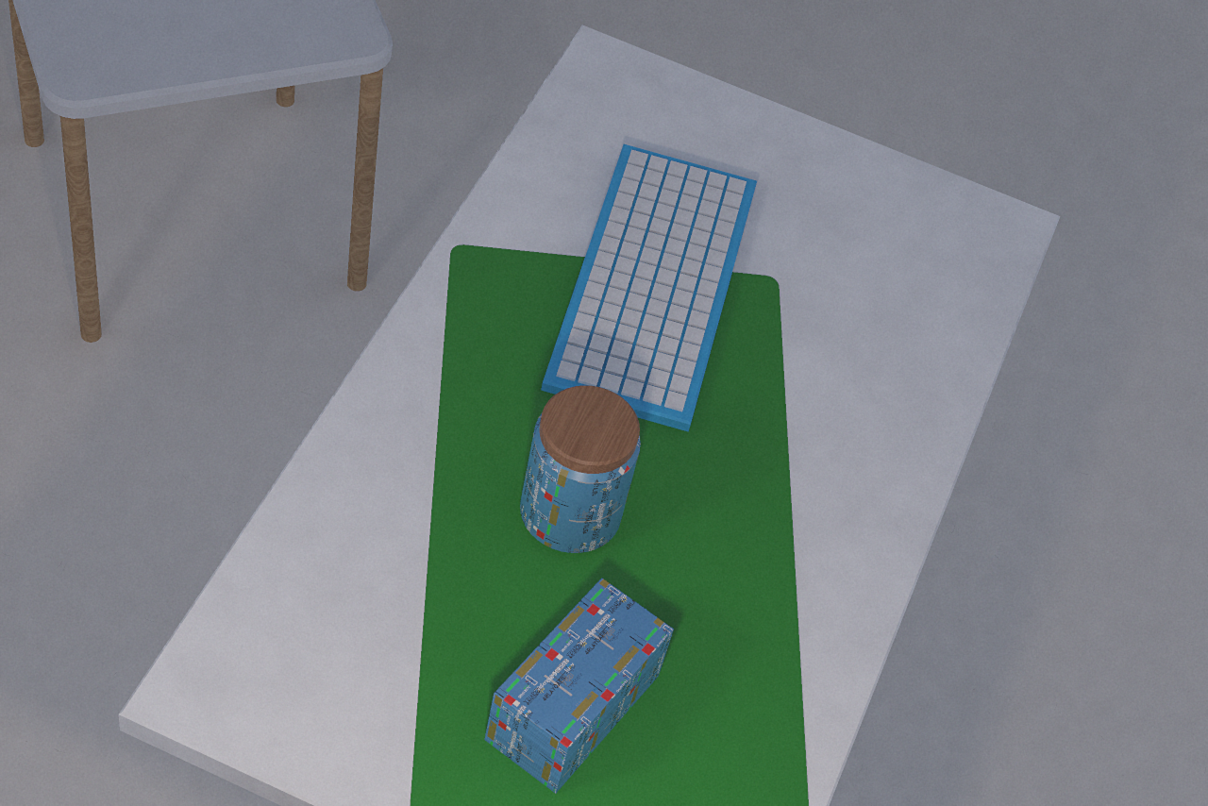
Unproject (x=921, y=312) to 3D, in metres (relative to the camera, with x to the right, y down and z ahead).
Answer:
(0.289, -0.082, 1.856)

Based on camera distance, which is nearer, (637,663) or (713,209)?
(637,663)

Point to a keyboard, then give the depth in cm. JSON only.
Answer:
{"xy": [653, 285], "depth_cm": 181.0}

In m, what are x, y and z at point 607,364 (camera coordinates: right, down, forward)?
(0.003, -0.033, 1.744)

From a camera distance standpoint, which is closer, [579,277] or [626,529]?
[626,529]

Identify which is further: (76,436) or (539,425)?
(76,436)

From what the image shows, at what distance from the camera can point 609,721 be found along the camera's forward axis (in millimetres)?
1524

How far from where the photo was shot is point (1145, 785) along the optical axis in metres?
2.620

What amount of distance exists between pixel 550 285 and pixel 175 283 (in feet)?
3.998

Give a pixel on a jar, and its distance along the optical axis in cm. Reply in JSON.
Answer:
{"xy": [579, 469], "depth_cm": 155.1}

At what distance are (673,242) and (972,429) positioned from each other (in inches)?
12.38

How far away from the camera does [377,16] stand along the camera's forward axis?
2612 mm

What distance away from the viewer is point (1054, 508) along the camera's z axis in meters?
2.872

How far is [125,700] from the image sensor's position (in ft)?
8.164

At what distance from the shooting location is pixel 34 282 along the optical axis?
2857 millimetres

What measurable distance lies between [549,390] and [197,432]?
3.699 feet

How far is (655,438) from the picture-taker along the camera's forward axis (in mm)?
1725

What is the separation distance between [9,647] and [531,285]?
41.28 inches

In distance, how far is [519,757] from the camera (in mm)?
1511
